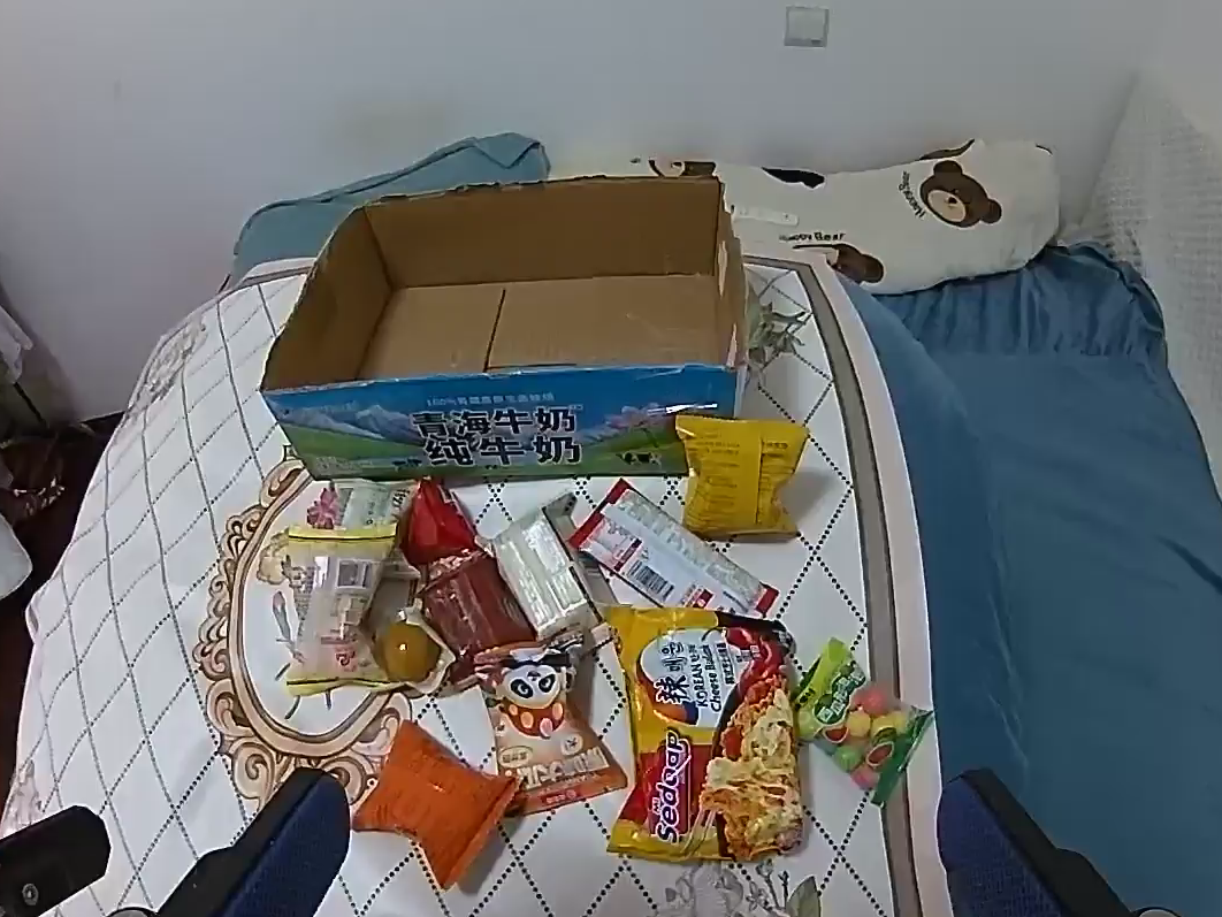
**Question:** In pixel coordinates where y counts downward from the top row, which of the panda drawing or the red-and-white packet at (672, 566) has the larger y value?
**Answer:** the panda drawing

**Question:** A person facing toward the camera: which side of the orange packet at (442, 808) is the red-and-white packet at (672, 566) on for them, right or left?
**Answer:** left

**Question:** If a cursor that belongs on the orange packet at (442, 808) sat on the yellow noodle packet at (718, 744) instead, which way would it be off, left or right?
**Answer:** right

